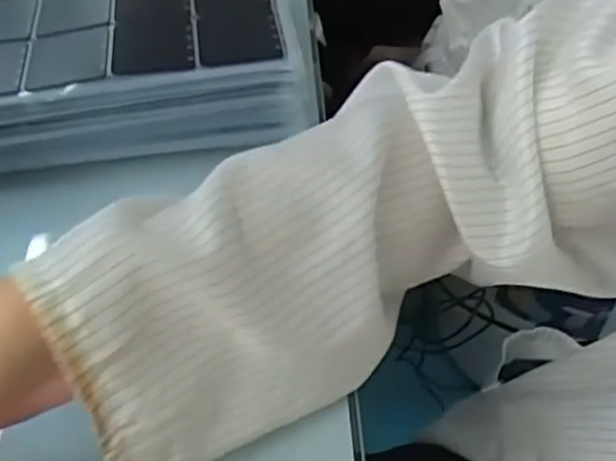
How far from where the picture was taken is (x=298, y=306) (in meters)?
0.280

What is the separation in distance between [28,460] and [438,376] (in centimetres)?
86.8

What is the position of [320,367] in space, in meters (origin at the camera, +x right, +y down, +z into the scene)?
(0.005, 0.059, 0.293)

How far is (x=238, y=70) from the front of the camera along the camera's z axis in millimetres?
396

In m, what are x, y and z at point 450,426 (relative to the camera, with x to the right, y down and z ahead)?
(0.100, 0.139, 0.493)

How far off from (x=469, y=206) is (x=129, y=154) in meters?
0.214

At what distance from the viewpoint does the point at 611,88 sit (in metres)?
0.273

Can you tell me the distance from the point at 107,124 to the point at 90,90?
0.072 ft

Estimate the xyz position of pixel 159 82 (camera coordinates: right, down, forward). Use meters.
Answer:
(-0.087, -0.086, 0.394)

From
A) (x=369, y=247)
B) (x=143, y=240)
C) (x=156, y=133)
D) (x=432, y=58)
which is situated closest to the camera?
(x=143, y=240)

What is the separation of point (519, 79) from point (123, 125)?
0.738 feet

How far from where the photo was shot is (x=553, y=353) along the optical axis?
0.534 m

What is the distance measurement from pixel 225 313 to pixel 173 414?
4.5 cm

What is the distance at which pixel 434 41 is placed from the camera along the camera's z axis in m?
0.897

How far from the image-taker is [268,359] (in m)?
0.278

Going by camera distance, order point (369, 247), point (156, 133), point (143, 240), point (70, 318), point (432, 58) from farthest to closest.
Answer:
point (432, 58) > point (156, 133) > point (369, 247) > point (143, 240) > point (70, 318)

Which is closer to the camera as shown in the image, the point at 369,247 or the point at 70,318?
the point at 70,318

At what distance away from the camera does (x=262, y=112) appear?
1.364ft

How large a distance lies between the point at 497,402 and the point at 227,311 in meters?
0.270

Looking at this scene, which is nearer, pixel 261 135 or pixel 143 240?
pixel 143 240

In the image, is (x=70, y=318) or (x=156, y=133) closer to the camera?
(x=70, y=318)

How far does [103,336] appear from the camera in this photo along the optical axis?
0.239m

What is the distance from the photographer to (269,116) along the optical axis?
1.376 feet
